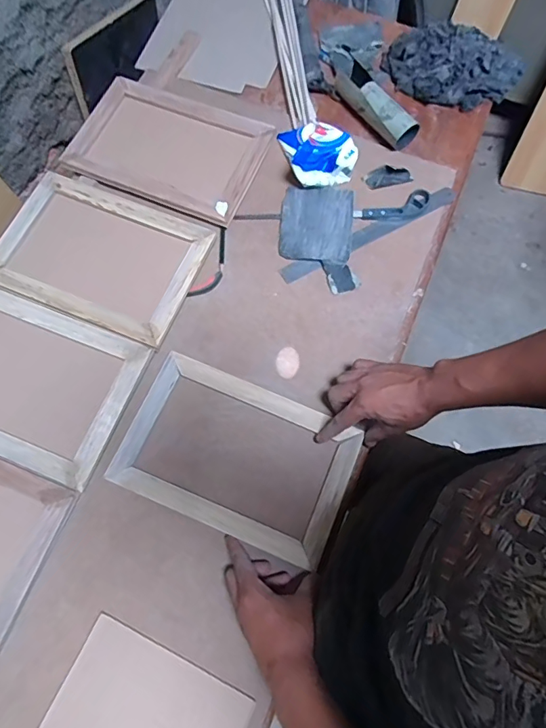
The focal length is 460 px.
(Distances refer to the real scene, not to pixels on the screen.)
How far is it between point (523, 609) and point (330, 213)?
62.1 centimetres

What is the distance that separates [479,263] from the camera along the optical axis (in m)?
1.588

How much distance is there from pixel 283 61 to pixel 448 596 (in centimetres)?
89.3

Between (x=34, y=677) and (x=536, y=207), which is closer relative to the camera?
(x=34, y=677)

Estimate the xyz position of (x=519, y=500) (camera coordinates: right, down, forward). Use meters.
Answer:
(0.165, 0.091, 0.311)

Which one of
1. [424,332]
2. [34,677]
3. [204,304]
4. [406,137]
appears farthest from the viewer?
[424,332]

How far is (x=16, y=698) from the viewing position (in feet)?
1.740

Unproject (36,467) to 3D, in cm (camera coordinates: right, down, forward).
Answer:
(-30.6, 13.4, 60.0)

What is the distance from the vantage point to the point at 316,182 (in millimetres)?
756

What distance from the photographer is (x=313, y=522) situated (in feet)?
1.963

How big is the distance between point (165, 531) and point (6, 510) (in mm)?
200

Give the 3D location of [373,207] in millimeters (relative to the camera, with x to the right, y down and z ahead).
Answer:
(166, -258, 767)

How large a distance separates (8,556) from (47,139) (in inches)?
37.69

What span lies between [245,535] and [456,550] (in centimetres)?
31.1

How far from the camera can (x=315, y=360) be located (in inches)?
26.62

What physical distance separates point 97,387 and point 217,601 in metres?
0.325

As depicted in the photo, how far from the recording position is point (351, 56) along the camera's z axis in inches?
33.84

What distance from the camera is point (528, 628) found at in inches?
9.96

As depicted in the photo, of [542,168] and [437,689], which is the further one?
[542,168]

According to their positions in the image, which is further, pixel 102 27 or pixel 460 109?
pixel 102 27

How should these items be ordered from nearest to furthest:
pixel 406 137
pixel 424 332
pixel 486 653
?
pixel 486 653 → pixel 406 137 → pixel 424 332

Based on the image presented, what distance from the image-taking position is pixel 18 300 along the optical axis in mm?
675

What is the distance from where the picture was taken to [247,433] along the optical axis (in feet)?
2.094
